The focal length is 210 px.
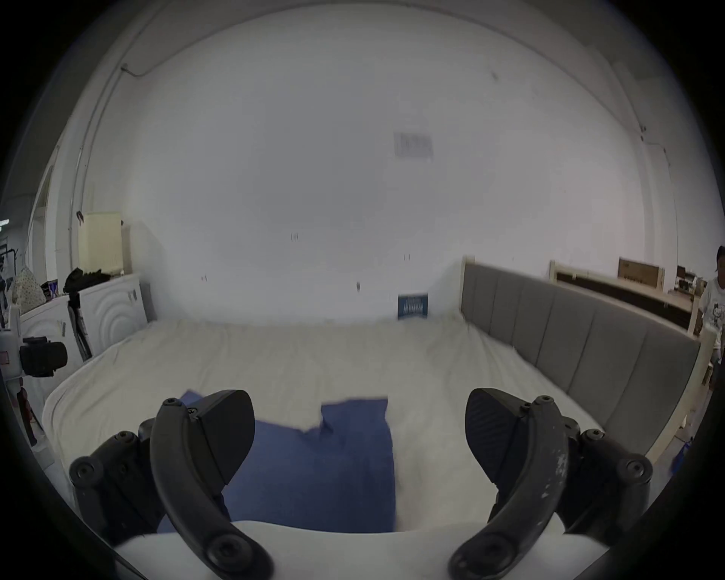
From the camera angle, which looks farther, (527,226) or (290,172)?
(527,226)

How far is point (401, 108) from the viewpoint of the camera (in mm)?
955

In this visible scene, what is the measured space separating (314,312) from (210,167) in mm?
1143

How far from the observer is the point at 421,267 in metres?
1.181

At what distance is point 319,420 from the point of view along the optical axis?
0.465 metres

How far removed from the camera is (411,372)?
0.648 metres

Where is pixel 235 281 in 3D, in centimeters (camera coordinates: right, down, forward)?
(-76.5, -5.5, 114.3)

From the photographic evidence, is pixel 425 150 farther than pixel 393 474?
Yes

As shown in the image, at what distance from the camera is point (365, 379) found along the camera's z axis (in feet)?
2.063

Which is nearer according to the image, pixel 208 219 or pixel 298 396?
pixel 298 396

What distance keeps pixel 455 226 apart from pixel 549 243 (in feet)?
2.765

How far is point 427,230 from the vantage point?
3.731 ft

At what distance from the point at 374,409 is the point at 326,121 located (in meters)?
1.368

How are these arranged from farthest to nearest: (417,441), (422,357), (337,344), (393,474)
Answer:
(337,344)
(422,357)
(417,441)
(393,474)

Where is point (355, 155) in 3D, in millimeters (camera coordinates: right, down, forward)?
(-38, -737, 1025)

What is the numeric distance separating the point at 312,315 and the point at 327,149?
94.6 cm

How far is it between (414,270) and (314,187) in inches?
28.36

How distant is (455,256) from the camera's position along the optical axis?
117.5 centimetres

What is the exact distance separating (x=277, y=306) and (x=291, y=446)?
91.2 centimetres

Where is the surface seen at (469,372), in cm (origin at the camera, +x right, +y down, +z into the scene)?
(34.4, 26.4, 60.4)

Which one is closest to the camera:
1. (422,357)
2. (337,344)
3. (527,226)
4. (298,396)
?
(298,396)

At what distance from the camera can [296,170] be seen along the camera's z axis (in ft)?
3.364

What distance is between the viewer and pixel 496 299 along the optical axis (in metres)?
0.778
